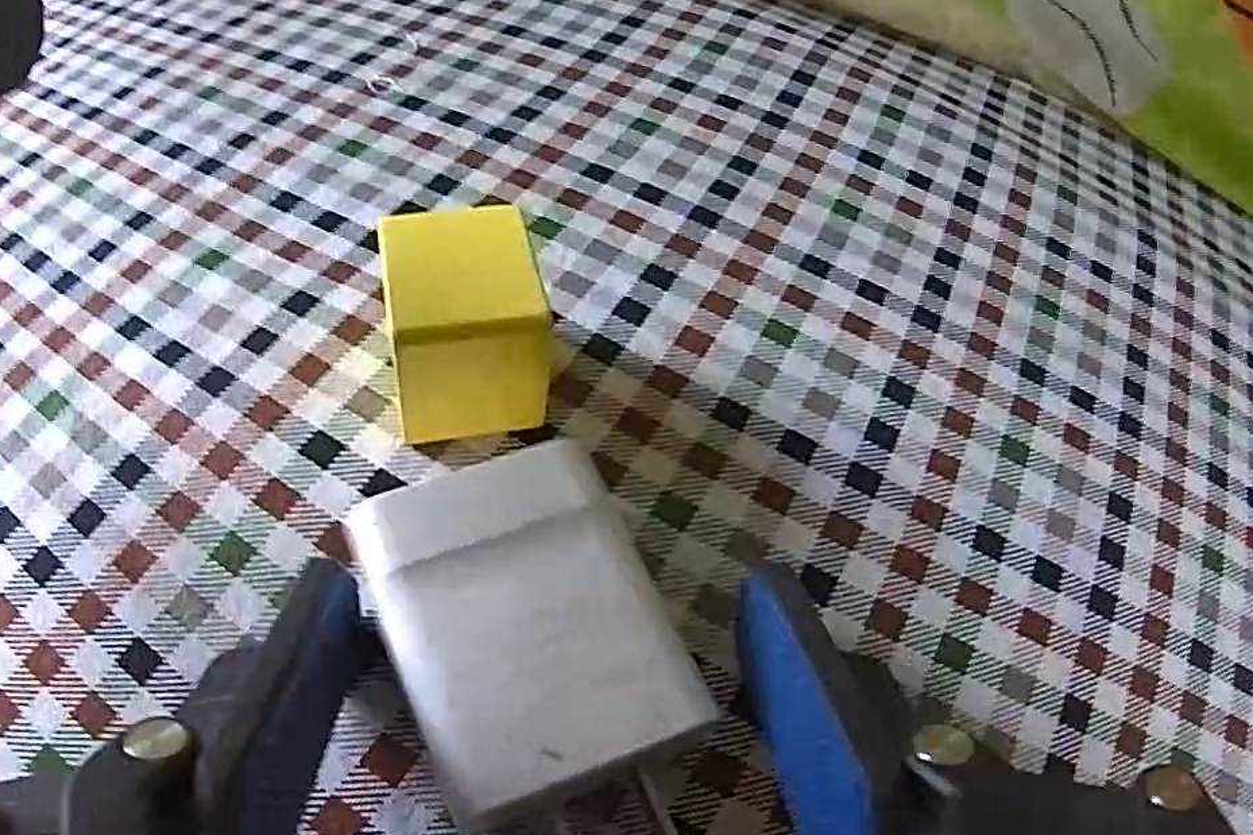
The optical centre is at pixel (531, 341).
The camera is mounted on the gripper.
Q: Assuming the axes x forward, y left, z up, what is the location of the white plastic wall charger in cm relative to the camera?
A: (9.9, 0.0, -3.8)
